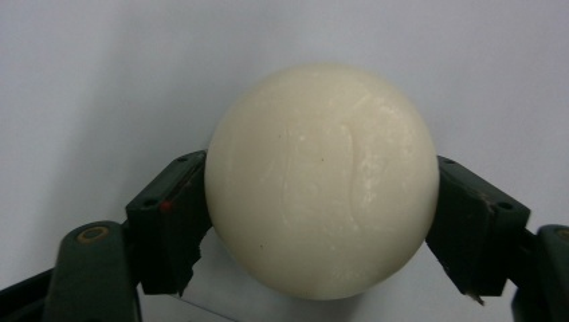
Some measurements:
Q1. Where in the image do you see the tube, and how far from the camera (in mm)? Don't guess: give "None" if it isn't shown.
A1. None

